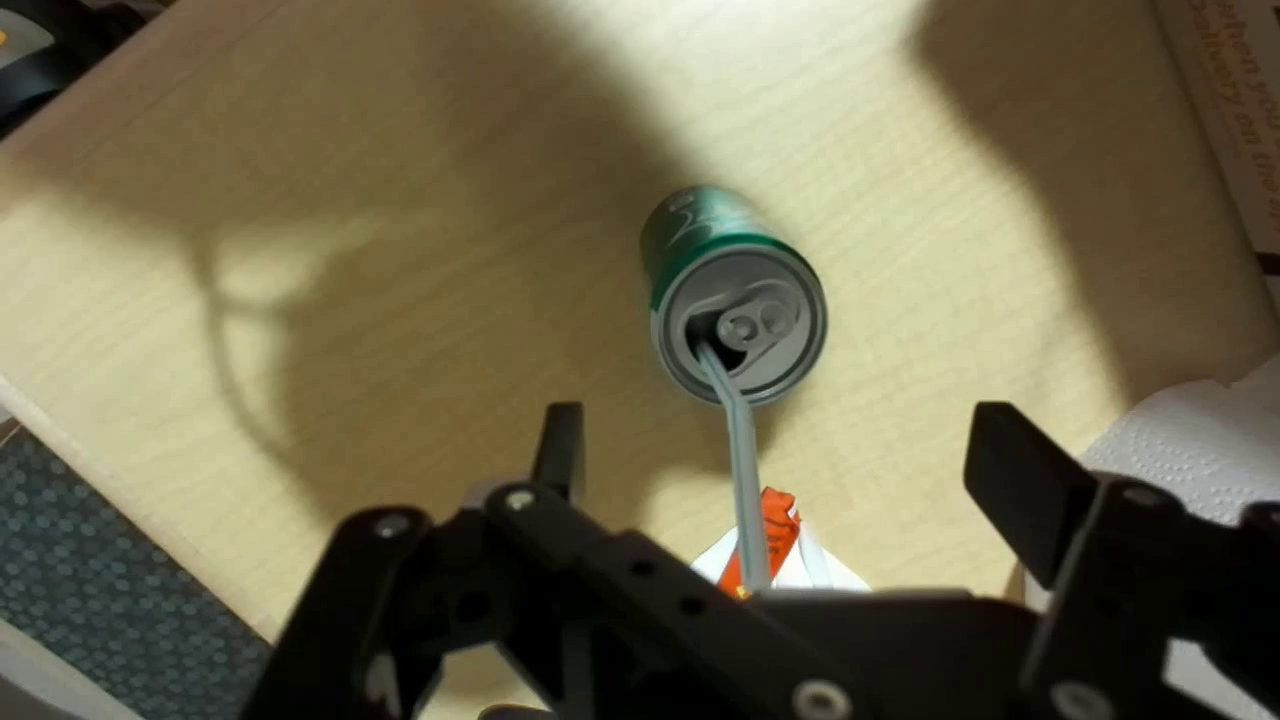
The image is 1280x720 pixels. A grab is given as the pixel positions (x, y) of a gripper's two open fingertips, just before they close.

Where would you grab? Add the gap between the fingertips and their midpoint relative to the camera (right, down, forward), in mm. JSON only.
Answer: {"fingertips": [[627, 363], [844, 259]], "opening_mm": 77, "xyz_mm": [29, -16, 238]}

